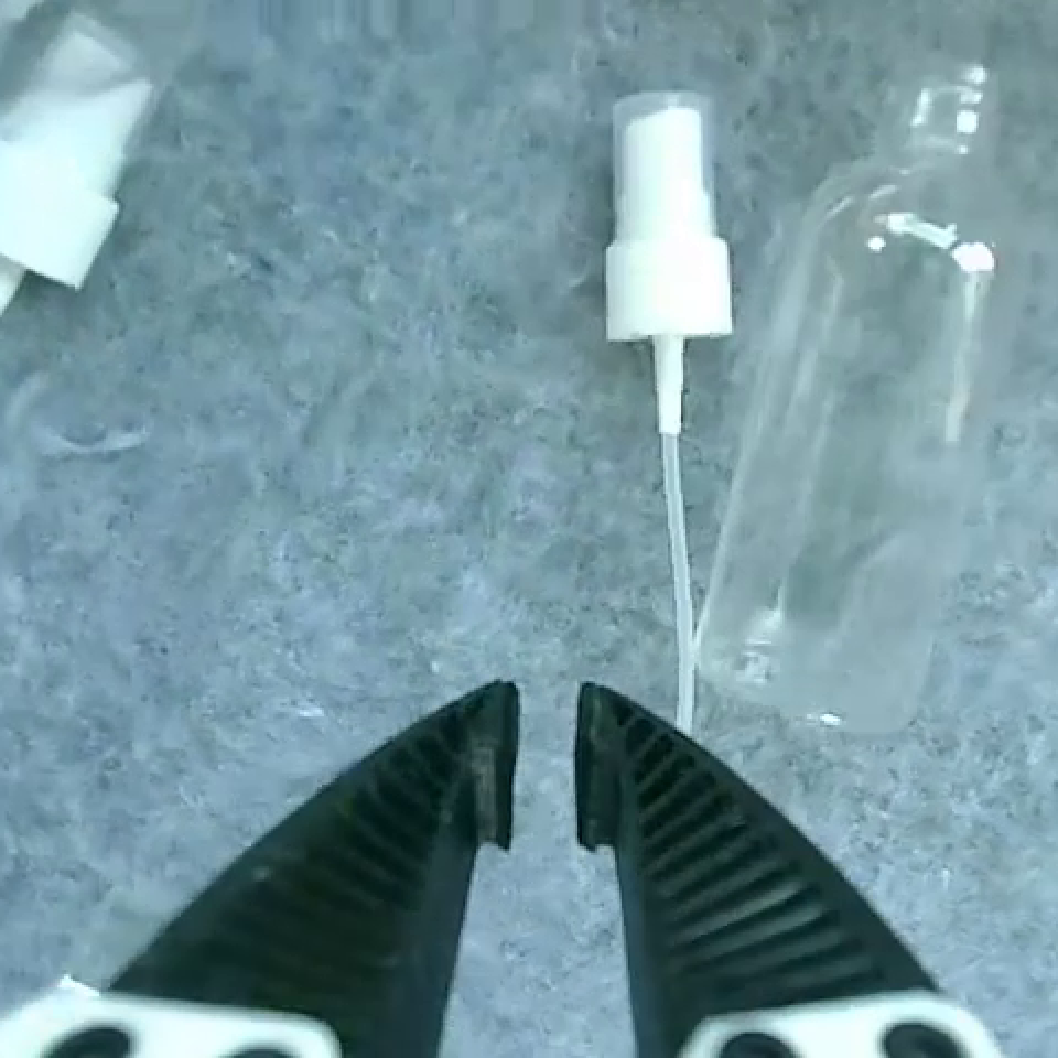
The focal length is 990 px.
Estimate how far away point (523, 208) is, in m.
0.190
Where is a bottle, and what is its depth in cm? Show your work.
Pixel: (880, 336)
Edges: (809, 718), (928, 72)
Size in the image = √((928 − 809)² + (718 − 72)²) = 657 px
Actual size ≈ 13.1 cm
Distance from the camera = focal length × actual size ÷ size in the image = 990 × 13.1 ÷ 657 = 19.7 cm
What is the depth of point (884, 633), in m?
0.209
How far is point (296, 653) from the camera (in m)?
0.200
